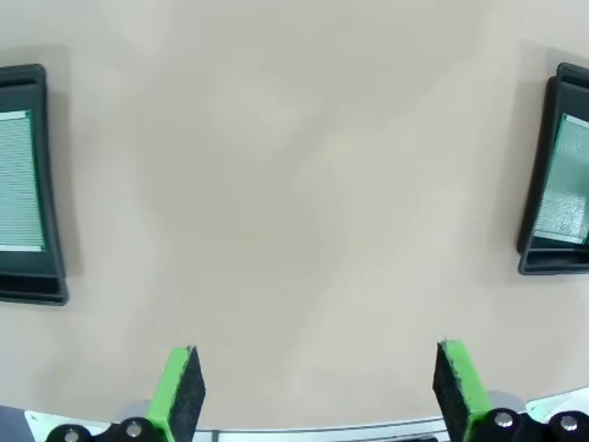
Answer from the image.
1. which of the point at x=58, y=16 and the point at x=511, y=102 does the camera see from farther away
The point at x=511, y=102.
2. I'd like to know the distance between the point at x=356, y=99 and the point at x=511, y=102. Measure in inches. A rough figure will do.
Around 5 inches.
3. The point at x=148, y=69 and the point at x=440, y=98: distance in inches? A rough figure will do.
Around 9 inches.
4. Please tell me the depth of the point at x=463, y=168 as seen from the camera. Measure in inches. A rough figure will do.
Around 14 inches.
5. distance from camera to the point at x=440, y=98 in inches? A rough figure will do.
Around 13 inches.
